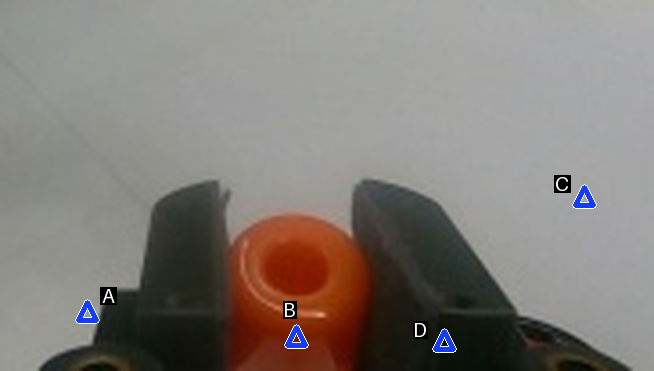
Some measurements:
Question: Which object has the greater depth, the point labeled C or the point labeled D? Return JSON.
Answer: {"estimate": "point labeled C"}

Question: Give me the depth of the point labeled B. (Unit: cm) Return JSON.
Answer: {"estimate_cm": 8.9}

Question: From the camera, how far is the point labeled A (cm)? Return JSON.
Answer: {"estimate_cm": 24.8}

